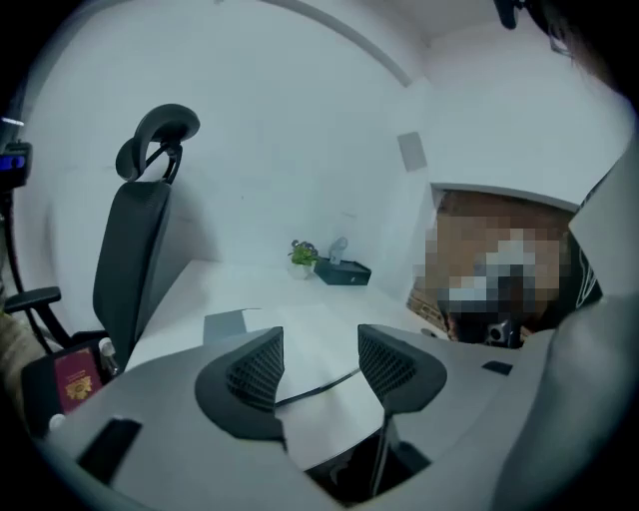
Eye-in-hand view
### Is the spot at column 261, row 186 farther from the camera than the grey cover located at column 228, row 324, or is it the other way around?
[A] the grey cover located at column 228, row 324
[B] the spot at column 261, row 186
B

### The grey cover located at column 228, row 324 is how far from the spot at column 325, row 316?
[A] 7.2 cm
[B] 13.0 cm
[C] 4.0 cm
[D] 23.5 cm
D

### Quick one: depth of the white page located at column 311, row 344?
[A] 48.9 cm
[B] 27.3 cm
B

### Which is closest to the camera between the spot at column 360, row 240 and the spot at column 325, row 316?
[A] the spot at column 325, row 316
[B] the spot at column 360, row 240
A

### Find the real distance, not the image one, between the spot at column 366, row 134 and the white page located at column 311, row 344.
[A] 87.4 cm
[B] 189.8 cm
A

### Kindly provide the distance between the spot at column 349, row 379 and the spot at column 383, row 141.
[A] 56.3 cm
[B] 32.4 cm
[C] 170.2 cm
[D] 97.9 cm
D

